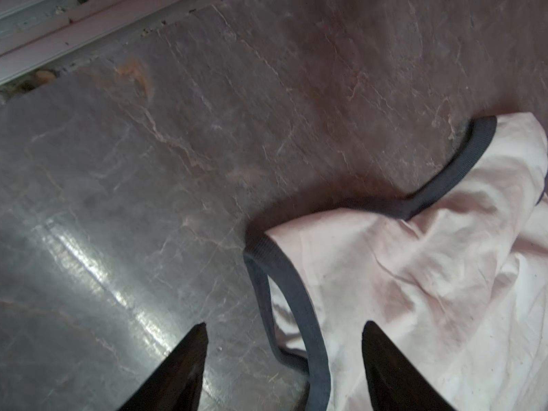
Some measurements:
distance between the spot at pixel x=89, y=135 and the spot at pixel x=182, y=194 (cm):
5.4
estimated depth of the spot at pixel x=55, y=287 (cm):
13.7
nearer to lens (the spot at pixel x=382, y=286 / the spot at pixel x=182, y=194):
spot at pixel x=182, y=194
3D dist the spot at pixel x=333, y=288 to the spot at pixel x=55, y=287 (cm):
17.3
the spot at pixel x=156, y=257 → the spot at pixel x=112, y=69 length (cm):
10.0
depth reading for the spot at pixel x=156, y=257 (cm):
14.9
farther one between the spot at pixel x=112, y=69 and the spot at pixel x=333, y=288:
spot at pixel x=333, y=288
